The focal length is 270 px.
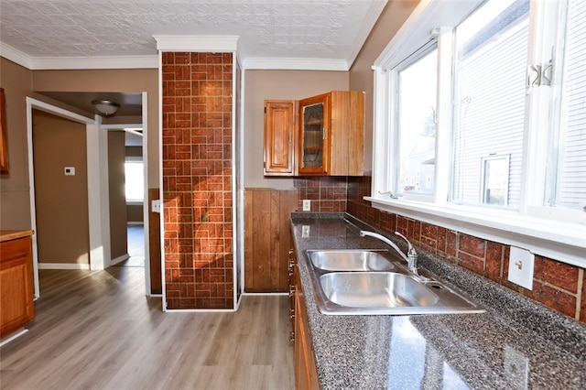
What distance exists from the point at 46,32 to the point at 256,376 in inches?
128

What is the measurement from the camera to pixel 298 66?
2873mm

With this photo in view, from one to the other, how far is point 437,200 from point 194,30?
235 centimetres

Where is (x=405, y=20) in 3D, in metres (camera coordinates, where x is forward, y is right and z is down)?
(1.54, 0.65, -1.01)

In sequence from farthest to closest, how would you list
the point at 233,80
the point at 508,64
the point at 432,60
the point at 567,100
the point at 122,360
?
1. the point at 233,80
2. the point at 122,360
3. the point at 432,60
4. the point at 508,64
5. the point at 567,100

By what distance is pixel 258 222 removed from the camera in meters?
2.92

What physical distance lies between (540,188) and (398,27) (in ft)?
4.22

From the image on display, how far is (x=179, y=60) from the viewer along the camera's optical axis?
2.46 meters

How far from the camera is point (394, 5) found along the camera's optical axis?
1.69 meters

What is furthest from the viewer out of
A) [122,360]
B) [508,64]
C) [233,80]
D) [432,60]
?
[233,80]

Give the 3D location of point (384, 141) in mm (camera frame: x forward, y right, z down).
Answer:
(2014, 685, -403)

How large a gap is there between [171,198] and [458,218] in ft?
7.70

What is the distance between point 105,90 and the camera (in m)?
2.86

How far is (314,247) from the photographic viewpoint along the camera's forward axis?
164 centimetres

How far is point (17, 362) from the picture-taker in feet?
6.07

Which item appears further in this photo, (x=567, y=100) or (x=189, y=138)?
(x=189, y=138)

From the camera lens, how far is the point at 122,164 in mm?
4195

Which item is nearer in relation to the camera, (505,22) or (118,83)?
(505,22)

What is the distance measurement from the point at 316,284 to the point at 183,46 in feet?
8.02

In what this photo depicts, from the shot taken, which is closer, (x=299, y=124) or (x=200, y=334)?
(x=200, y=334)

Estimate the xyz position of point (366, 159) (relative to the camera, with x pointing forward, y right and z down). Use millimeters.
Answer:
(2258, 622, -297)

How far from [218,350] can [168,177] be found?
1560 mm

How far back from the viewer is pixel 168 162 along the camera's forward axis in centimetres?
252
